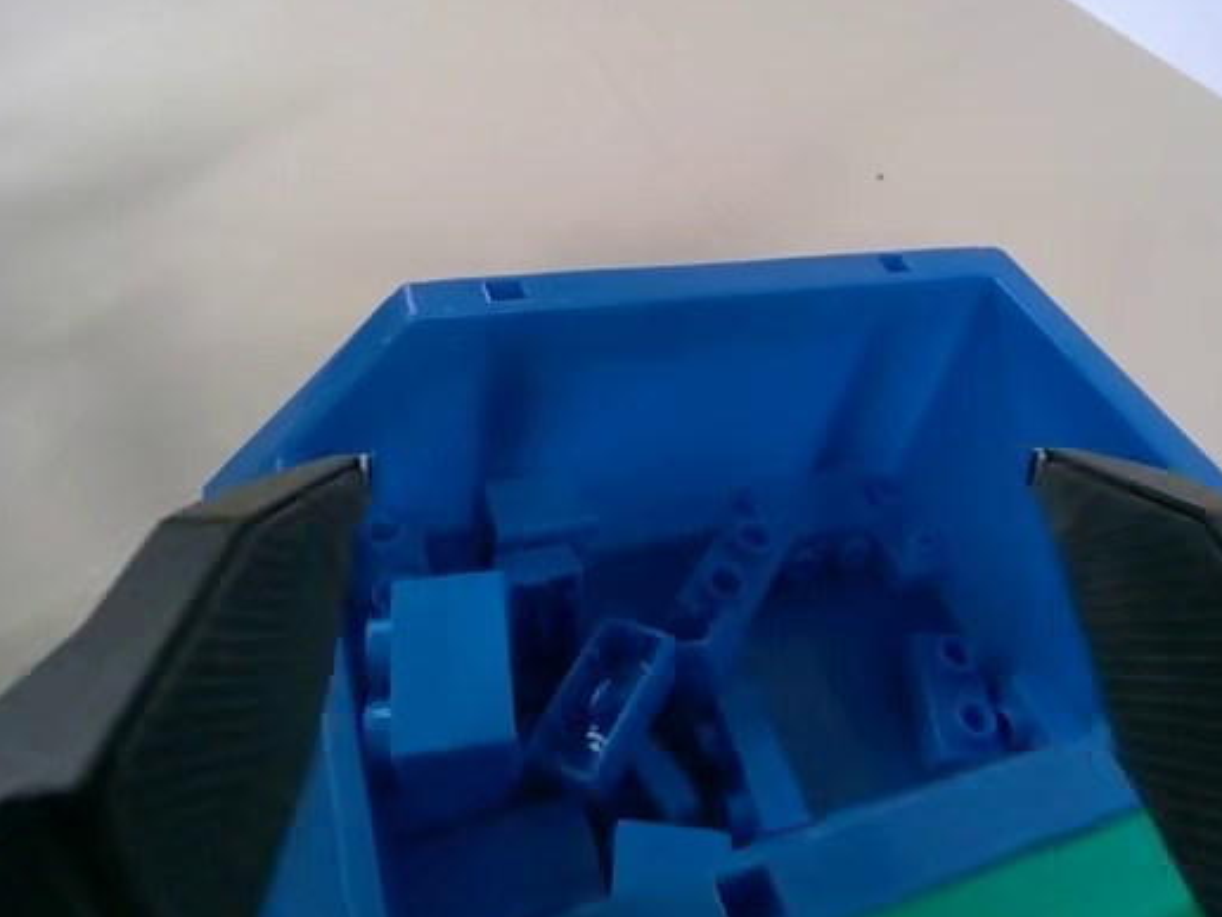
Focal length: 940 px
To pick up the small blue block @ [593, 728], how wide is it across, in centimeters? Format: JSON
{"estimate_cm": 1.9}

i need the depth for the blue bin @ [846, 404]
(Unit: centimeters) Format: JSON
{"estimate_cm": 23.6}

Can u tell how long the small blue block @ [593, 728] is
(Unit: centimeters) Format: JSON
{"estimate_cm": 3.5}

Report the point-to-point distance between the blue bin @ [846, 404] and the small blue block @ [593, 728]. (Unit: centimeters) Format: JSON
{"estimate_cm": 10.3}

